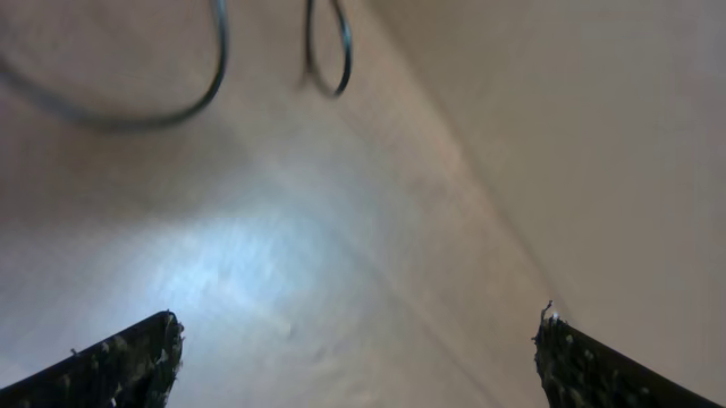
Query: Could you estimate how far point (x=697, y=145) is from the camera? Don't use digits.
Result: Twenty-five centimetres
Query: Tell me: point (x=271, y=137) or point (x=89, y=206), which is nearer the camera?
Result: Point (x=89, y=206)
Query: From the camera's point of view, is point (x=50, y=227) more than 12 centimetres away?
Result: Yep
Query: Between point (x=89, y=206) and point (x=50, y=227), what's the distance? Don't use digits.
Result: Two centimetres
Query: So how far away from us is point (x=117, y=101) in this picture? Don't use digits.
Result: Twenty-four centimetres
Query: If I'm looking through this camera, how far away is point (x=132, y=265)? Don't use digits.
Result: Twenty-five centimetres
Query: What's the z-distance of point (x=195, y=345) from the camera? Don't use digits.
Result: Twenty-eight centimetres
